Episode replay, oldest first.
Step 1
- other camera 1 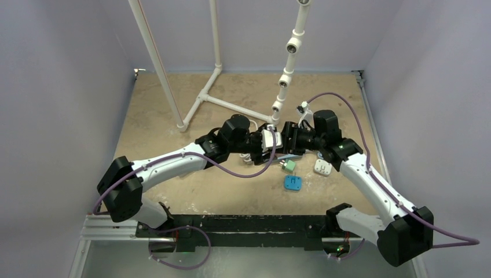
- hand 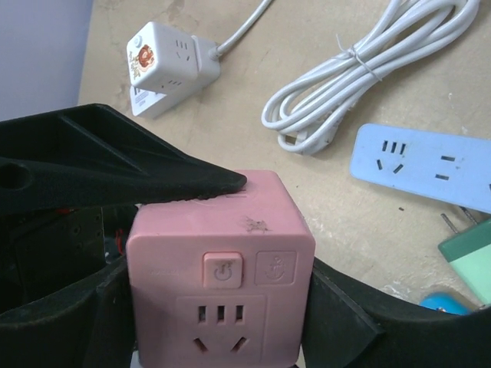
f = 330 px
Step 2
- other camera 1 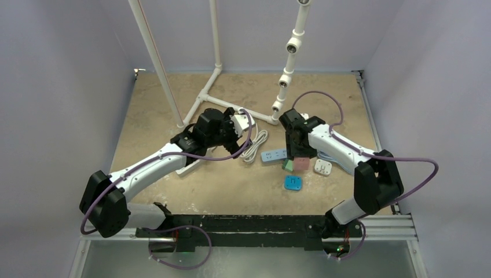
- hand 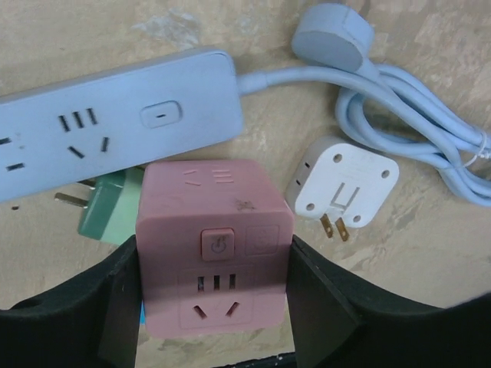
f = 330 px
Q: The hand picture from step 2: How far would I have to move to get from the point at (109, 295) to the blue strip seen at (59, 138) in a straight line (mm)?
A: around 88 mm
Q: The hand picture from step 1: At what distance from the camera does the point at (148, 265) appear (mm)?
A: around 93 mm
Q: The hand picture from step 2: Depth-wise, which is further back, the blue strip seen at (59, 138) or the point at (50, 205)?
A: the point at (50, 205)
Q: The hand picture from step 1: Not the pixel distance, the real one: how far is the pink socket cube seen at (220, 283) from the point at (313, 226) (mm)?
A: around 243 mm
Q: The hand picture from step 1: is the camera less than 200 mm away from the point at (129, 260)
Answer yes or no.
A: yes
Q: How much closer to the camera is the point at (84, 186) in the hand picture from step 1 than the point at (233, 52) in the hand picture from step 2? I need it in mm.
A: 71 mm
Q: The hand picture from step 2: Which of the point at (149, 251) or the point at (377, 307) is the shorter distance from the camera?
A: the point at (377, 307)
